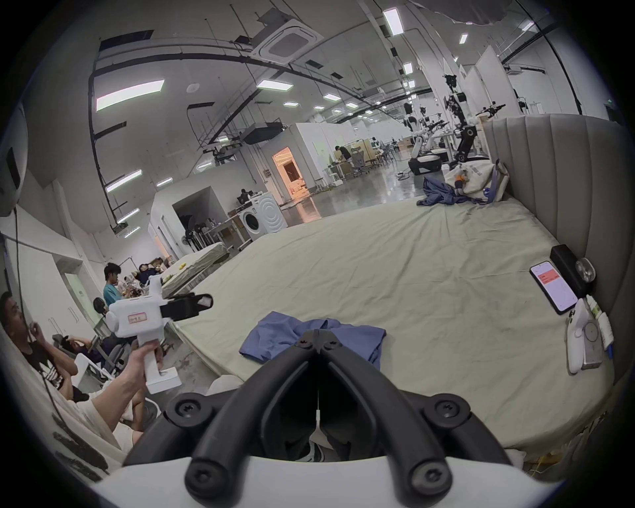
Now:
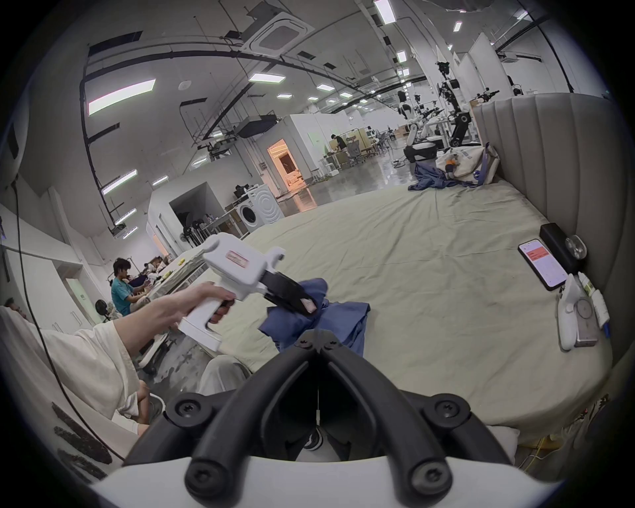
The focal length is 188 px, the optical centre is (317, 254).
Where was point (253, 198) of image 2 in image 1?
[257, 205]
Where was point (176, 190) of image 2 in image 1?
[180, 192]
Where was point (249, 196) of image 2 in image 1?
[253, 203]
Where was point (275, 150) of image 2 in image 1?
[280, 158]
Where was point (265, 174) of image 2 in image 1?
[269, 181]
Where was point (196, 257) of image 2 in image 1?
[197, 262]
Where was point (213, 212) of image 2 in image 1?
[216, 217]
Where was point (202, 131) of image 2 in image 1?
[208, 135]
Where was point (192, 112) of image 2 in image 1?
[199, 116]
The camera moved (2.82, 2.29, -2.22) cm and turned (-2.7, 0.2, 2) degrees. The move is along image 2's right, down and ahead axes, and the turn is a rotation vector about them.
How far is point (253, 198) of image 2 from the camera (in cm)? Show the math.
Match in image 1: (257, 205)
Lens distortion: small
With the camera's turn undone = (257, 205) rotated by (2.7, -0.2, -2) degrees = (254, 198)
Parallax in x = 254 - 253 = 1 px, too small to triangulate
Estimated depth ~ 320.4 cm
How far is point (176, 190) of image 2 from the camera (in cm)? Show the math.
Match in image 1: (180, 192)
Lens distortion: too large to triangulate
Estimated depth ~ 574.1 cm
